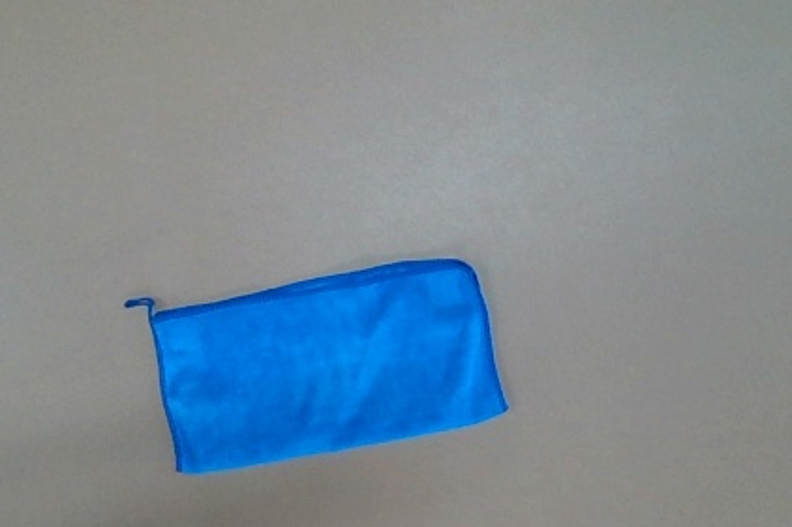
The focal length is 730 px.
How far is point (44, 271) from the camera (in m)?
0.634
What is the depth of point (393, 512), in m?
0.654
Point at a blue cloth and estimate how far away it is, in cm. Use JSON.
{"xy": [329, 364], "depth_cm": 63.7}
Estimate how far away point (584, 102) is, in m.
0.609
